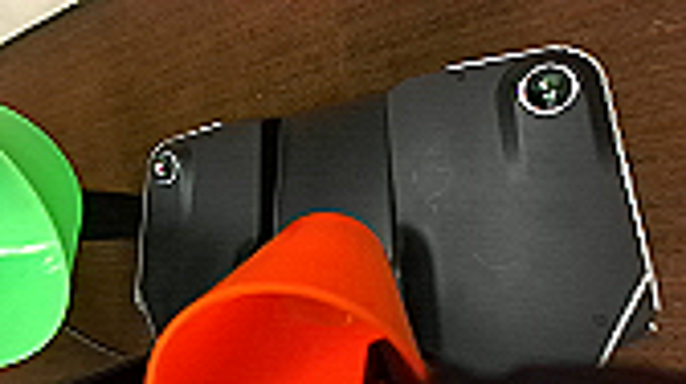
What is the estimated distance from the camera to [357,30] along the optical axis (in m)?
0.61

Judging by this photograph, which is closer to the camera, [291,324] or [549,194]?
[291,324]

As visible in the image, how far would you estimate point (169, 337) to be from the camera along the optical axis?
103 mm

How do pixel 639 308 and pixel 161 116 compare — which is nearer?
pixel 639 308

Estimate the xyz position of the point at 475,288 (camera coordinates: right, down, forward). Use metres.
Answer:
(0.139, 0.101, 0.385)

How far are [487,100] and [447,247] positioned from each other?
0.558 feet

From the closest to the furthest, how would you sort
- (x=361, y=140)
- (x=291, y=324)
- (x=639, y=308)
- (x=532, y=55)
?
(x=291, y=324) < (x=639, y=308) < (x=532, y=55) < (x=361, y=140)

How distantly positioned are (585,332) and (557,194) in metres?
0.13

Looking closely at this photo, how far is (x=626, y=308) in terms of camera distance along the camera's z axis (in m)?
0.33

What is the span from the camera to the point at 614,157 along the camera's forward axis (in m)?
0.36

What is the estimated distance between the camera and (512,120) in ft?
1.30

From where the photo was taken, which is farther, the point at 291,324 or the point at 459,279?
the point at 459,279

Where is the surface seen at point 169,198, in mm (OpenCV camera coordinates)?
(-279, 10, 595)

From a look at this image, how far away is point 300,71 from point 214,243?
314 millimetres

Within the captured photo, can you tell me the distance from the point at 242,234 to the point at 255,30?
41.1cm

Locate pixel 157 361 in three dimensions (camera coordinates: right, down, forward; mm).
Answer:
(-50, 46, 99)

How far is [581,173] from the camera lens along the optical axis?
1.200 feet

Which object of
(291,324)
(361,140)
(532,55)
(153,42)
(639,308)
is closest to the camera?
(291,324)

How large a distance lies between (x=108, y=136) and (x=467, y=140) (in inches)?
38.76

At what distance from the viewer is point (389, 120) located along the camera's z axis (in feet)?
1.50

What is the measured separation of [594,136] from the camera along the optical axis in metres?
0.36

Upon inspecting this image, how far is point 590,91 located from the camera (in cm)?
37.0

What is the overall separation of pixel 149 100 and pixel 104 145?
209 mm
